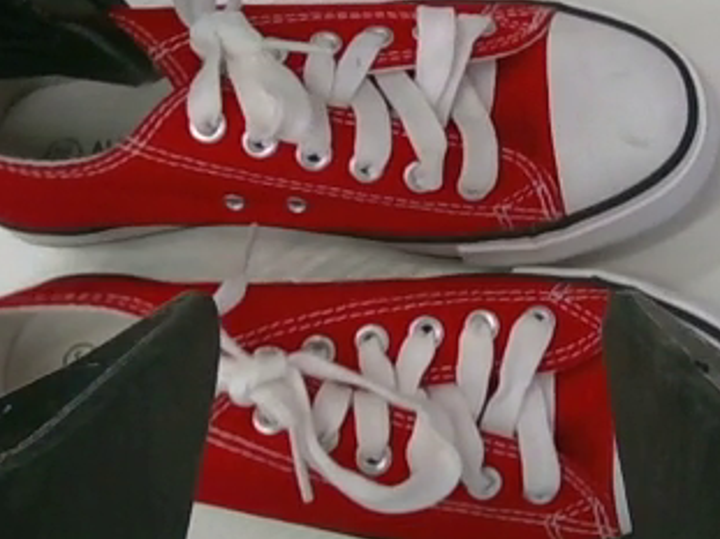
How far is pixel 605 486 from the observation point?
25.4cm

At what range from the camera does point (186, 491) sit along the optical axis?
5.27 inches

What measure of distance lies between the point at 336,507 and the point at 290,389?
3.6 centimetres

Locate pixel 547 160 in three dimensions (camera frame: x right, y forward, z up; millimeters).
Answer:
(57, 268, 33)

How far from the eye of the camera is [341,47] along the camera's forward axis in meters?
0.273

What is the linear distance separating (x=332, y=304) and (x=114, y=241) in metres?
0.097

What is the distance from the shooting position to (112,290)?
270mm

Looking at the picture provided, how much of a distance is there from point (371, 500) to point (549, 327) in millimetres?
68

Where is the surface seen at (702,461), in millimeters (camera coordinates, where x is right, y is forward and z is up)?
(37, 97, -21)

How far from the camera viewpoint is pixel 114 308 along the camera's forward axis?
265mm

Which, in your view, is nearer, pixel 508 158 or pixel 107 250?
pixel 508 158

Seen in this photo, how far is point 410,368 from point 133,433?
15.4 centimetres

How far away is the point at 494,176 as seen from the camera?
0.260 m

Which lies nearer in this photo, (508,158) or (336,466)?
(336,466)

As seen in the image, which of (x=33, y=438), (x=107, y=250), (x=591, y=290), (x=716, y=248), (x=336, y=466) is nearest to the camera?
(x=33, y=438)

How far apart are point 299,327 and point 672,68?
0.135 metres

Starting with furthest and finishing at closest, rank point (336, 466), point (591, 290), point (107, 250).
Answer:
1. point (107, 250)
2. point (591, 290)
3. point (336, 466)

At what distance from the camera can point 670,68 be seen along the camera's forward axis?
26.3 cm

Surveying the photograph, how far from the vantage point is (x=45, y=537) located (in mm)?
86

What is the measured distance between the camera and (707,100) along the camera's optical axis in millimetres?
279

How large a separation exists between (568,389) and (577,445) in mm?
15

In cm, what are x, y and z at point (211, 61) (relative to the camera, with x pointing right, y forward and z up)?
(-4.1, 25.5, 5.9)

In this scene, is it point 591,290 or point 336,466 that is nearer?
point 336,466
